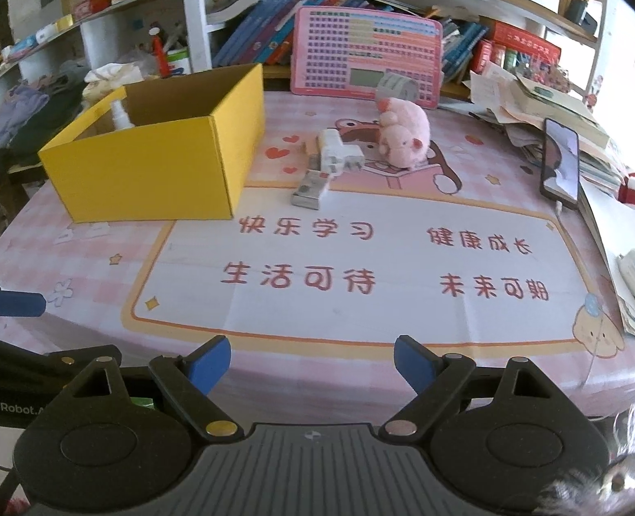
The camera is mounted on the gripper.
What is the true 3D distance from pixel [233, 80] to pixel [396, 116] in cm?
23.6 cm
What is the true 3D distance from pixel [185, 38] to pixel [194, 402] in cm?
92.5 cm
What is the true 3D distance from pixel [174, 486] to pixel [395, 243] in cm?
28.6 cm
